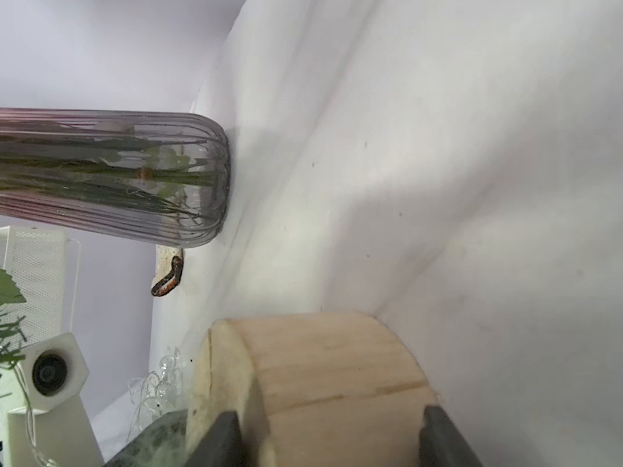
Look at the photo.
is the point at [390, 181] behind the point at [101, 113] depth-wise
True or false? -> false
is the point at [240, 64] behind the point at [43, 452] depth-wise
True or false? -> true
is the point at [134, 224] behind the point at [614, 368] depth-wise
True or false? -> true
